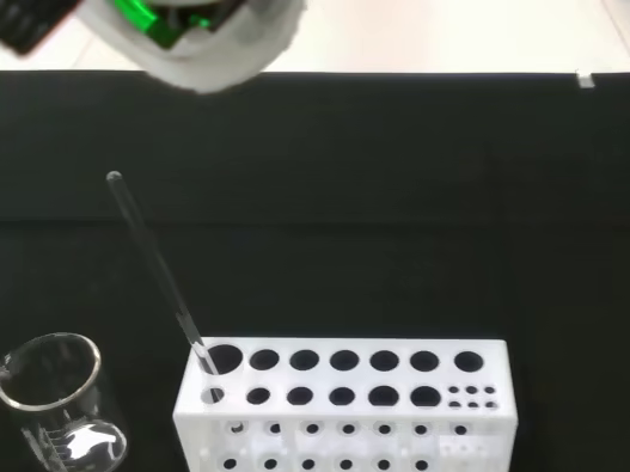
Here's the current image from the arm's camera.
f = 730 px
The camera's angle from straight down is 50°.
